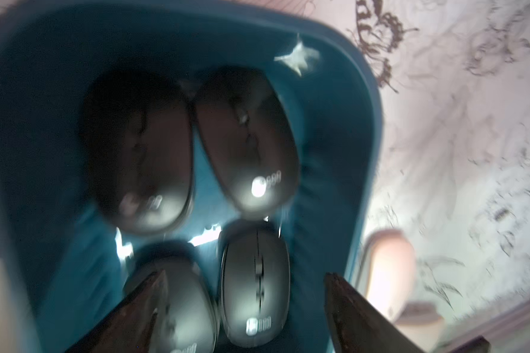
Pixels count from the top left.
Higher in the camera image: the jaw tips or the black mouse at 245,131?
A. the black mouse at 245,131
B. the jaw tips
A
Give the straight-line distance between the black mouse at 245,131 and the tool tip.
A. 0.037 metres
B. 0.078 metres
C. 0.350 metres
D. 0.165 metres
B
